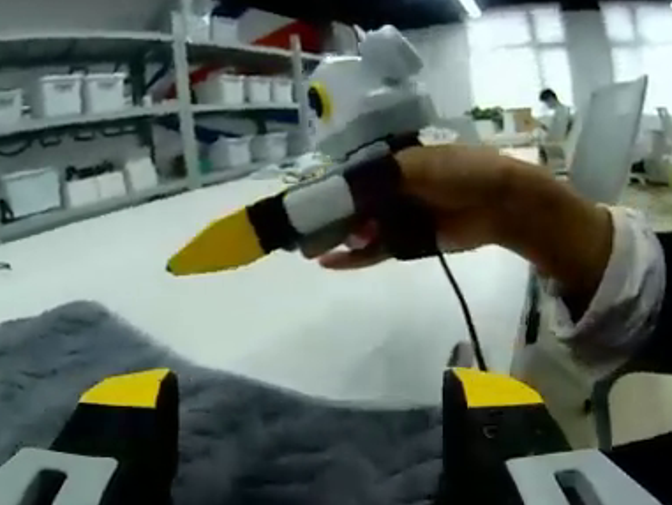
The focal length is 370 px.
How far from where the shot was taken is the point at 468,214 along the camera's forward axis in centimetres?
22.2

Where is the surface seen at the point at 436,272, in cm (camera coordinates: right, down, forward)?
(10.5, 2.2, 38.3)

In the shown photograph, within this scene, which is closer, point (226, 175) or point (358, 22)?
point (226, 175)

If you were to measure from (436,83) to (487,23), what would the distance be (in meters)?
1.343

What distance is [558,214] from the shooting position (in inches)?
7.84

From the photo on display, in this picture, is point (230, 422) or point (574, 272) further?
point (574, 272)

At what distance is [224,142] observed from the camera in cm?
305.7

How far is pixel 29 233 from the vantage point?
5.868 feet

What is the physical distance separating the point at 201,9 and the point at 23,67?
152.7 centimetres

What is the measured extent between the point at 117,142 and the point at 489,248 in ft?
9.961

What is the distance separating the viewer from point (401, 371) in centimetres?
23.3

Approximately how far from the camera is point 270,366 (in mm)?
253

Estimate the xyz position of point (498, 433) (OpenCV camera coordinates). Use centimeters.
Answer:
(4.0, 4.5, 7.9)

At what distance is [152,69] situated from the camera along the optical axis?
2715 mm

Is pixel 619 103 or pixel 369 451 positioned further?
pixel 619 103

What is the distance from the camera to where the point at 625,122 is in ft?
2.422

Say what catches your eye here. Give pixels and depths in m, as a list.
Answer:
- grey towel (267,468): 0.133 m
- table (320,302): 0.348 m

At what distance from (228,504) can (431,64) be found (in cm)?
614.3
